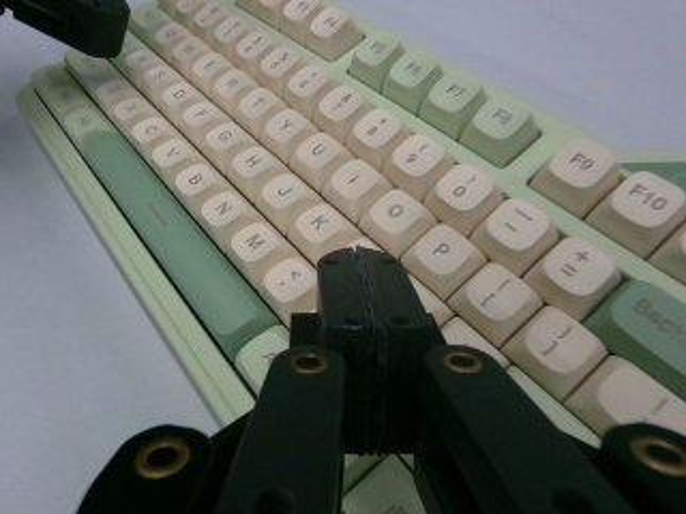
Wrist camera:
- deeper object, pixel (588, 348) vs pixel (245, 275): pixel (245, 275)
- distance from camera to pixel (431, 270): 132 mm
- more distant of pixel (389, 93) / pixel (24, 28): pixel (24, 28)
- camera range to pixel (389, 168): 152 mm
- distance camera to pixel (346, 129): 164 mm
